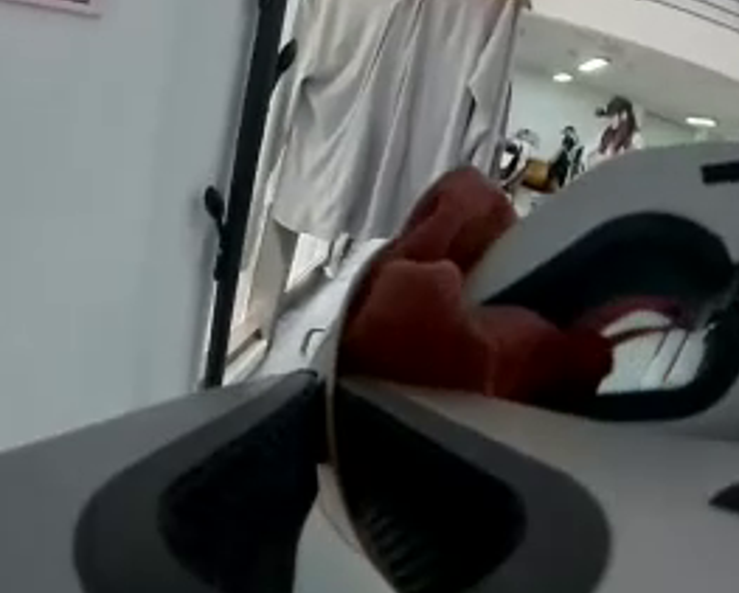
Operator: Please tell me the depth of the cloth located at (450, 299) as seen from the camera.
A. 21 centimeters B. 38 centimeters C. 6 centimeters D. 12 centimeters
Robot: D
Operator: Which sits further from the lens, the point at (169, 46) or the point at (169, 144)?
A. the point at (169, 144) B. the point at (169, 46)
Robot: A
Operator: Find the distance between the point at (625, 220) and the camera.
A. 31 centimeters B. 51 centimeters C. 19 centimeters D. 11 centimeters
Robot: D
